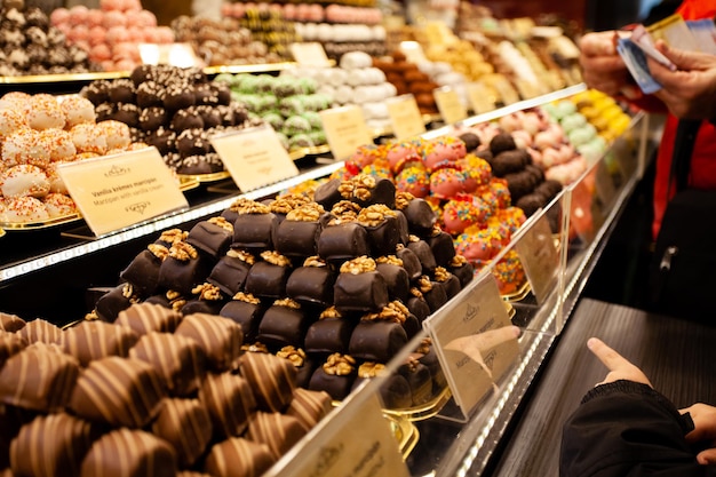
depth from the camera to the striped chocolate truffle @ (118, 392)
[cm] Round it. Roughly 43 centimeters from the viewpoint.
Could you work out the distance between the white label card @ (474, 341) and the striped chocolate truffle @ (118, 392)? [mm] Estimated: 217 millimeters.
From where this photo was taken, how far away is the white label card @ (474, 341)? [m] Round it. The camera is 0.56 meters from the white label card @ (474, 341).
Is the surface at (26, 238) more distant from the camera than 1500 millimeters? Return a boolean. false
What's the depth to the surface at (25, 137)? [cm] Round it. Roughly 70 centimeters from the viewpoint.
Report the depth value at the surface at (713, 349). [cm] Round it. Somewhere near 76 centimeters.
